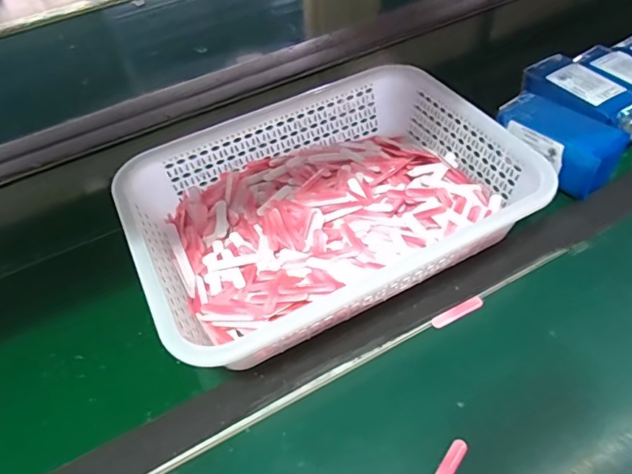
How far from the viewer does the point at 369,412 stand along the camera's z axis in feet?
1.224

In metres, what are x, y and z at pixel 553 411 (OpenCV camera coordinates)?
(0.182, 0.133, 0.364)

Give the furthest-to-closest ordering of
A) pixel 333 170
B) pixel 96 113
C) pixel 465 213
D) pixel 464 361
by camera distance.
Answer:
pixel 96 113 → pixel 333 170 → pixel 465 213 → pixel 464 361

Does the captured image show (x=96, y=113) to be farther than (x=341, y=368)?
Yes

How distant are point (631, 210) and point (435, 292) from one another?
0.229 m

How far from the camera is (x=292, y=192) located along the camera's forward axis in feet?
1.678

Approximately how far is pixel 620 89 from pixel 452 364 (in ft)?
1.211

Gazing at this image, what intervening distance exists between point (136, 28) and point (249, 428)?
774 millimetres

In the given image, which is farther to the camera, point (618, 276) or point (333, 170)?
point (333, 170)

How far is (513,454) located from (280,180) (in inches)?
13.22

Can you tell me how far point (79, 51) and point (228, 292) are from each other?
643mm

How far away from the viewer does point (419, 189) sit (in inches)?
19.50

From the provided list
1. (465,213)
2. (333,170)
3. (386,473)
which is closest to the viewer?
(386,473)

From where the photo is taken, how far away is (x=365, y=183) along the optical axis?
0.510m

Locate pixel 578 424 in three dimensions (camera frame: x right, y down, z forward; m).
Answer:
(0.197, 0.141, 0.357)

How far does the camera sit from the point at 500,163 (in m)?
0.468

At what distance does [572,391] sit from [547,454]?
0.057m

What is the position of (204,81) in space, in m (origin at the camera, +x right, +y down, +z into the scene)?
(-0.172, -0.242, 0.748)

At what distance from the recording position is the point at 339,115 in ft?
1.843

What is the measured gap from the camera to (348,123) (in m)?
0.571

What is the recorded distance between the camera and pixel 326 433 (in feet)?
1.203

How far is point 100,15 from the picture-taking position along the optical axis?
0.948 meters

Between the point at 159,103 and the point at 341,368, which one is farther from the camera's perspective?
the point at 159,103
